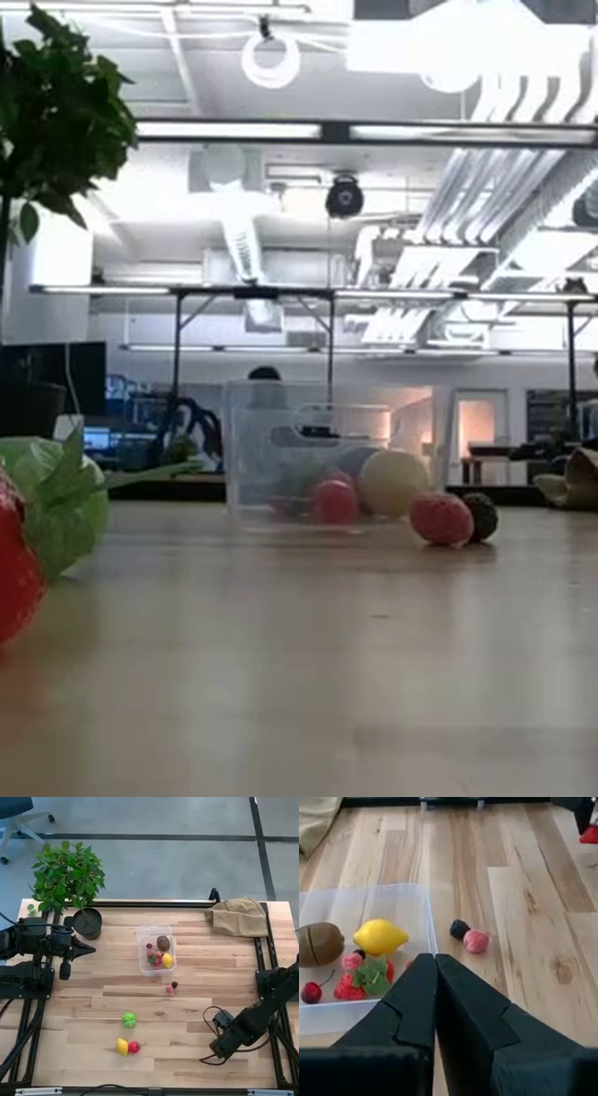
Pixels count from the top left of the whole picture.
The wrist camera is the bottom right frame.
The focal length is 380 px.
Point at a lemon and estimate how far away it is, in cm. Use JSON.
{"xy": [381, 937], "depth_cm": 42.7}
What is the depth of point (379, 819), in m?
0.73
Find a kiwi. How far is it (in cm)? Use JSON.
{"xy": [315, 942], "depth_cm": 42.6}
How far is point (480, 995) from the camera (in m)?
0.08
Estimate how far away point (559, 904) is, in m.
0.53
